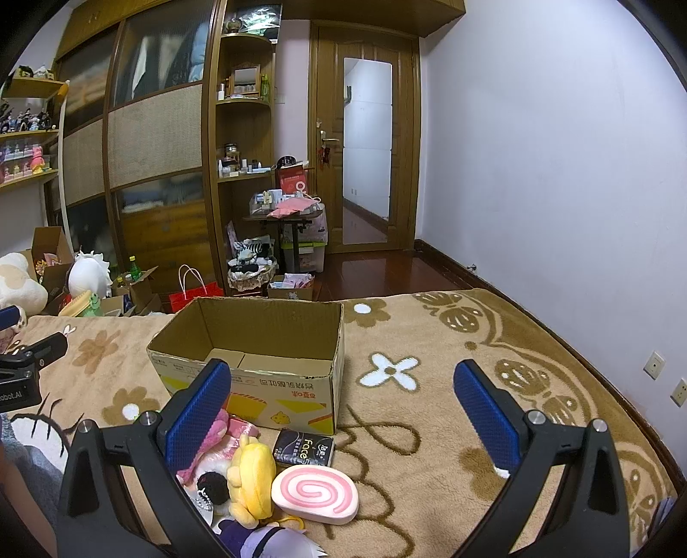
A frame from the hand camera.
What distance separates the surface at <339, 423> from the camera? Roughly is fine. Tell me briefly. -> The camera is 306 mm from the surface at <339, 423>.
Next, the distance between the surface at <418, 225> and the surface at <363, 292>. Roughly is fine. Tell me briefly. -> roughly 994 mm
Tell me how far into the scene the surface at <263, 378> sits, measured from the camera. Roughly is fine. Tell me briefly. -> Depth: 246 mm.
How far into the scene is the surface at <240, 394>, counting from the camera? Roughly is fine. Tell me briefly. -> Depth: 265 mm.
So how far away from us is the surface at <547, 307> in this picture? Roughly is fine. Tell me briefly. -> The surface at <547, 307> sits about 1032 mm away.
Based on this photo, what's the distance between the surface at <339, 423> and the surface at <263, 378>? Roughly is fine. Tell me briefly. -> I'd say 126 mm.
